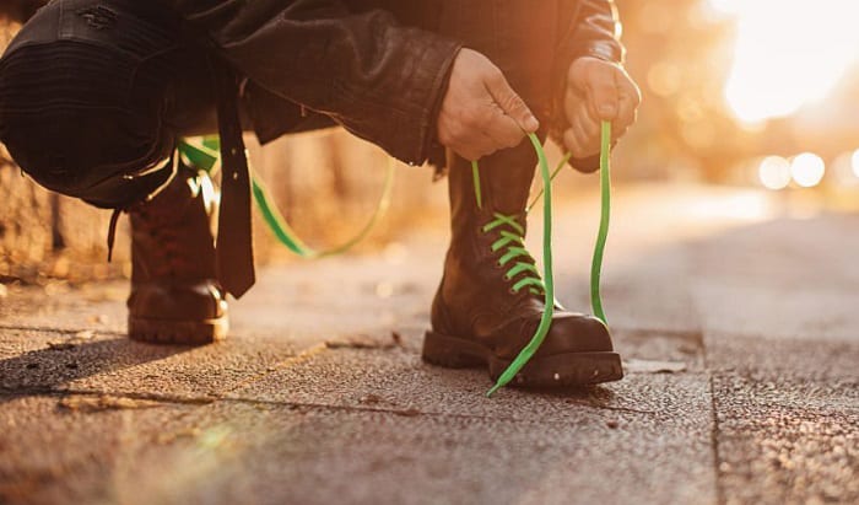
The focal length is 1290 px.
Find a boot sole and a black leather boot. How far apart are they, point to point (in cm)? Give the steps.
Boot sole: at (533, 370), depth ≈ 178.5 cm
Black leather boot: at (507, 288), depth ≈ 189.7 cm
Offset across the image ≈ 11.4 cm
Depth offset = 189.7 - 178.5 = 11.2 cm
Distance = sqrt(offset across the image^2 + depth offset^2) = sqrt(11.4^2 + 11.2^2) = 16.0 cm
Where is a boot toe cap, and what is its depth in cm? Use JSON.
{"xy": [576, 336], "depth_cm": 178.5}
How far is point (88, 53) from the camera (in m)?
1.823
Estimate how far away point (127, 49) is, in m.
1.845
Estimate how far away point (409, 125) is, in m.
1.731
